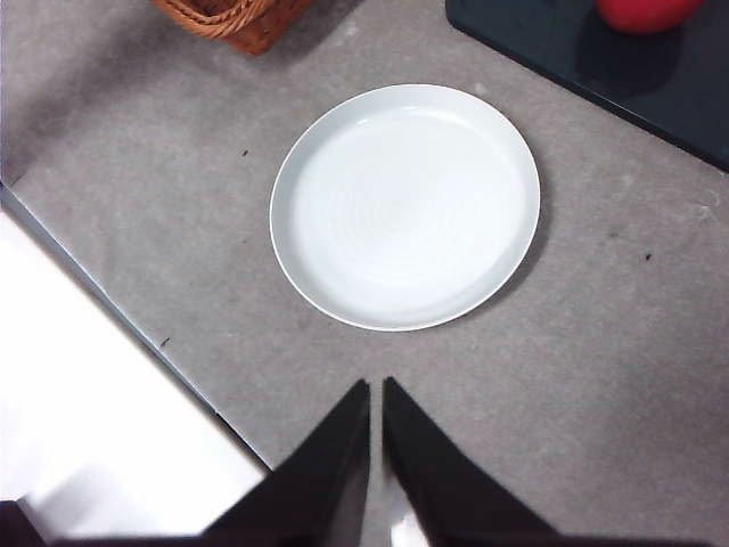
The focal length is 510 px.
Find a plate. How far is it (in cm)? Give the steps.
Position in the image: (406, 196)
Endpoints: (270, 207), (538, 207)
Apparent size = 538 − 270 = 268 px
Physical size ≈ 18.5 cm
Depth = focal length × physical size ÷ apparent size = 510 × 18.5 ÷ 268 = 35.2 cm
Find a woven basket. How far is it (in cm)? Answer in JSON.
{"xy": [248, 23], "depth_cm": 38.7}
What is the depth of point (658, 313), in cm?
31.0
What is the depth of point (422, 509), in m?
0.074
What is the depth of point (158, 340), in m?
0.374
